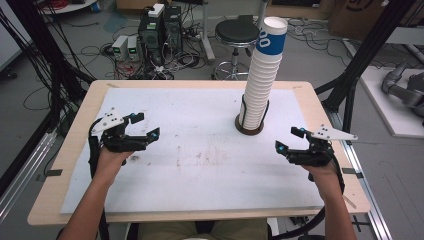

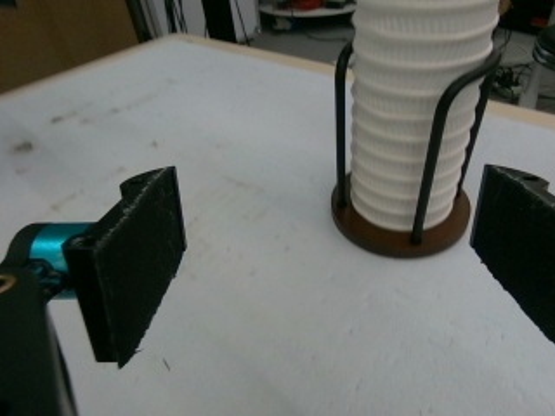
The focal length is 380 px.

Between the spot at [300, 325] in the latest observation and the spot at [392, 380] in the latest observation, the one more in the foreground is the spot at [392, 380] in the latest observation.
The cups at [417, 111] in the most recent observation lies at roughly 204 millimetres from the camera.
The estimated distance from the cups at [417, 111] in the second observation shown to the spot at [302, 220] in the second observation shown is 129 millimetres.
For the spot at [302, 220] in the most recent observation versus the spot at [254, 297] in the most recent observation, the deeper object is the spot at [302, 220] in the most recent observation.
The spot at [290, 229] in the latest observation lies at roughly 296 millimetres from the camera.
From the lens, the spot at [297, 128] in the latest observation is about 414 millimetres away.
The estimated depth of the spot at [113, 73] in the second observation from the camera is 606 millimetres.
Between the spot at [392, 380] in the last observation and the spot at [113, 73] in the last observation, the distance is 600 millimetres.
